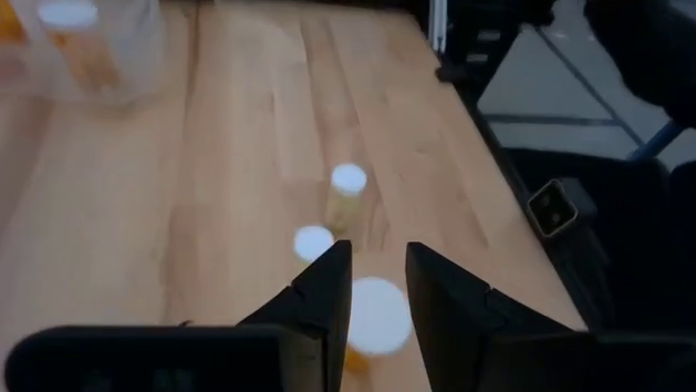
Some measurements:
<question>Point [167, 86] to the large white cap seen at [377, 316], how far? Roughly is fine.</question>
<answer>0.34 m</answer>
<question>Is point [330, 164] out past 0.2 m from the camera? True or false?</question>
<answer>true</answer>
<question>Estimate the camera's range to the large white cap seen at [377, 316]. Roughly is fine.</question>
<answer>0.21 m</answer>
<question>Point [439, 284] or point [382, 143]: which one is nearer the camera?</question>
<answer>point [439, 284]</answer>
